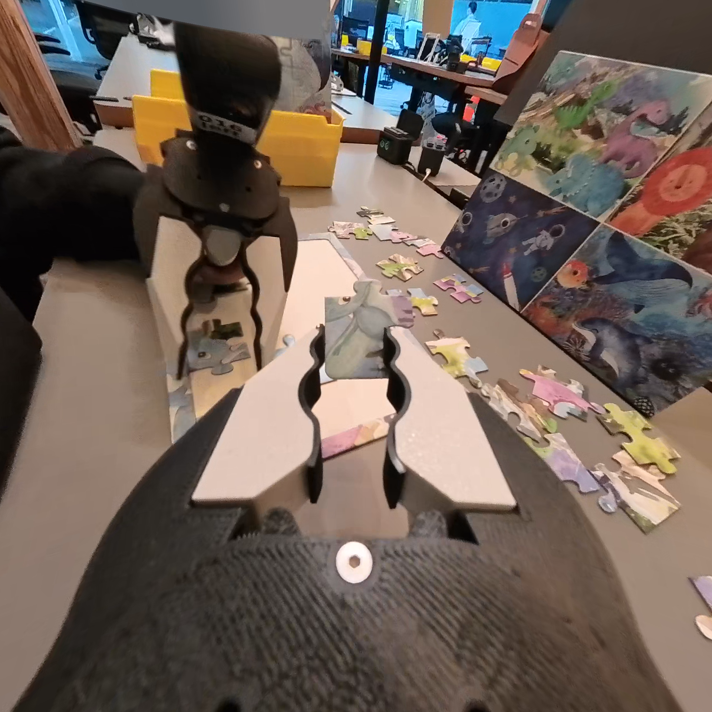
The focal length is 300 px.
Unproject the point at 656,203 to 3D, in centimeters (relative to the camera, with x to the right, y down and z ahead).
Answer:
(25.9, -13.1, 25.7)

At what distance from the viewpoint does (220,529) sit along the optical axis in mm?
58

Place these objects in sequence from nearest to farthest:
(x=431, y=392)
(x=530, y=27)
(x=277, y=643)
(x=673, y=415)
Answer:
(x=277, y=643) < (x=431, y=392) < (x=673, y=415) < (x=530, y=27)

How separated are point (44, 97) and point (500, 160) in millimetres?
1936

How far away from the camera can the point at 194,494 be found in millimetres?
64

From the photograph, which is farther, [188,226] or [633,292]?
[633,292]

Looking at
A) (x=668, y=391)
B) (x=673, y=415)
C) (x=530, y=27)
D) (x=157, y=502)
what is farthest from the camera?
(x=530, y=27)

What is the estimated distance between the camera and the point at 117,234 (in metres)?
0.291

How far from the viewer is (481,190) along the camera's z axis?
0.375 m

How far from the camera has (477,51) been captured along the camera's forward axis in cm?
467.5

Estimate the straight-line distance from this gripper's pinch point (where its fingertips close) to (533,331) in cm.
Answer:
26.9

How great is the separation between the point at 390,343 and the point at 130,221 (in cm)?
30.4

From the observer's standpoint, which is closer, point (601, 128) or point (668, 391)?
point (668, 391)

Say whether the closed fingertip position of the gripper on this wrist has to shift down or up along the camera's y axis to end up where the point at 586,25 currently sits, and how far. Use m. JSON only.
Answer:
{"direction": "up", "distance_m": 0.339}

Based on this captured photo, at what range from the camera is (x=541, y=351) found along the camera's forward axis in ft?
1.024

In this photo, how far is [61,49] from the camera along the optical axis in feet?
4.641

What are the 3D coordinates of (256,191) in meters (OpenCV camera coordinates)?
(-0.070, -0.115, 0.208)

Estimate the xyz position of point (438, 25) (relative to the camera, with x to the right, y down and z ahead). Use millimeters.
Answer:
(573, -2289, 2066)

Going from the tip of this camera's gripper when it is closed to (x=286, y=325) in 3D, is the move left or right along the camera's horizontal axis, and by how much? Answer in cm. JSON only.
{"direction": "left", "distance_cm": 6.6}

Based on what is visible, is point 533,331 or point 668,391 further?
point 533,331

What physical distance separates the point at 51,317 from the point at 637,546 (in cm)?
46.6

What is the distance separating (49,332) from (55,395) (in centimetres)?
6.9

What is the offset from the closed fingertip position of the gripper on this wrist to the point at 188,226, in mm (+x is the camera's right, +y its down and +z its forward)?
(-109, -69, 41)

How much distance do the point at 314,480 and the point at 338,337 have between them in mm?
91

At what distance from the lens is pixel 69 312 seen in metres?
0.255

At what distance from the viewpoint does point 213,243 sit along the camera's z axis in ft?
0.716

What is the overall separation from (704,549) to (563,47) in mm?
491
